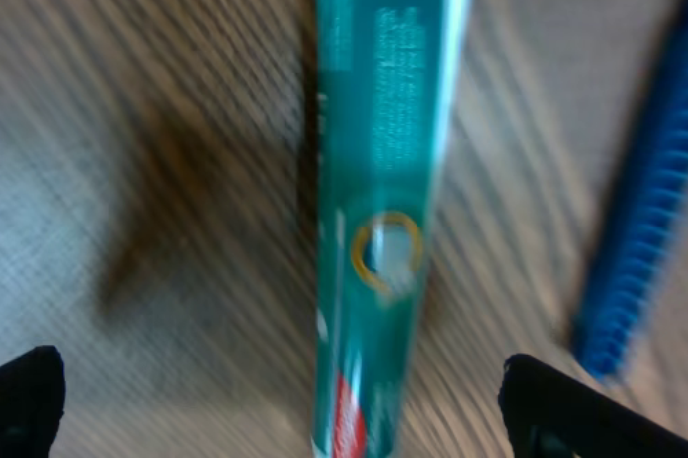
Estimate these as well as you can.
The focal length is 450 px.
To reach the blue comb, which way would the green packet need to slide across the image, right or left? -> right
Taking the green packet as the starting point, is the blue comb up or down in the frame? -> down
